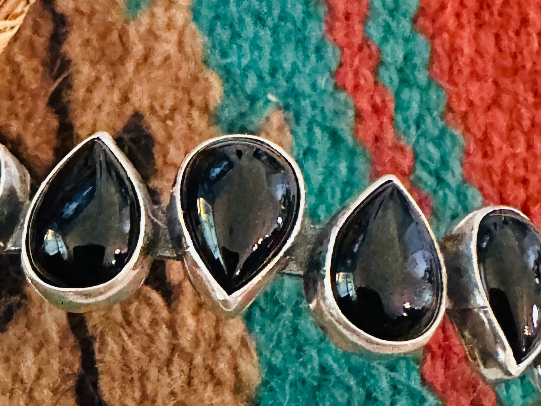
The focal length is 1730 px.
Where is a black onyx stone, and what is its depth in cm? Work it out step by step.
Pixel: (387, 268)
Opposite edges: (379, 187), (395, 343)
Apparent size = √((395 − 379)² + (343 − 187)²) = 157 px
Real size ≈ 1.2 cm
Depth = focal length × real size ÷ apparent size = 1730 × 1.2 ÷ 157 = 13.2 cm
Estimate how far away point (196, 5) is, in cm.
18.2
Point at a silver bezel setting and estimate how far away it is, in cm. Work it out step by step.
Pixel: (191, 245)
Opposite edges: (215, 309), (251, 135)
Apparent size = √((251 − 215)² + (309 − 135)²) = 178 px
Real size ≈ 1.4 cm
Depth = focal length × real size ÷ apparent size = 1730 × 1.4 ÷ 178 = 13.6 cm
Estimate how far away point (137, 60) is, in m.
0.18
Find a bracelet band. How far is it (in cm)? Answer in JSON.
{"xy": [228, 268], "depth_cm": 13.6}
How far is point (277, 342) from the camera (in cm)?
16.6
